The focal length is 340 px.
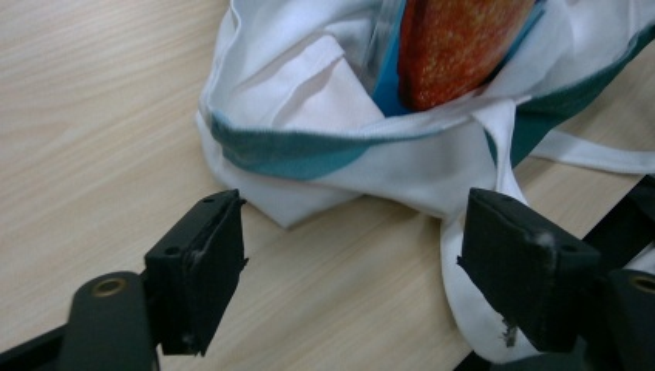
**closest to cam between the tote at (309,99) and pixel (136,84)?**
tote at (309,99)

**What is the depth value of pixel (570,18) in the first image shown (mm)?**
279

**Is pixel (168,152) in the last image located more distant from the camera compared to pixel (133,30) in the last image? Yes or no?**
No.

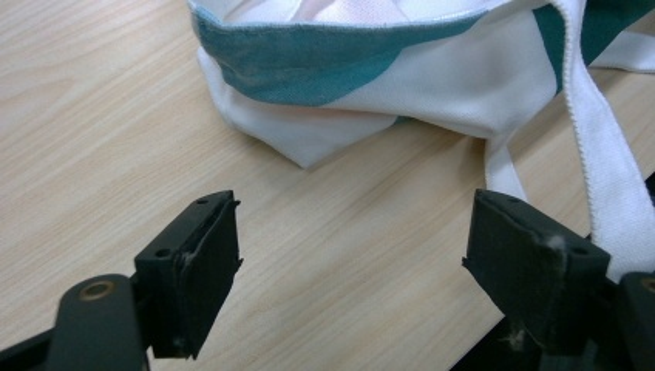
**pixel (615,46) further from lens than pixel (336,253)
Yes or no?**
Yes.

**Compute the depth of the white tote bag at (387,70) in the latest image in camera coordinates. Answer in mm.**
132

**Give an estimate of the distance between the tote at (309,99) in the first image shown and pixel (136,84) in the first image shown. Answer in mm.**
128

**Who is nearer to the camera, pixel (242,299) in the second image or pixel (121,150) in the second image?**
pixel (242,299) in the second image

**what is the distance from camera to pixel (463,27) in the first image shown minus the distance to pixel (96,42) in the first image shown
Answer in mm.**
-78

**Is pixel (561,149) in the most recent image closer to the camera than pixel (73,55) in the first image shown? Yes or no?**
Yes.

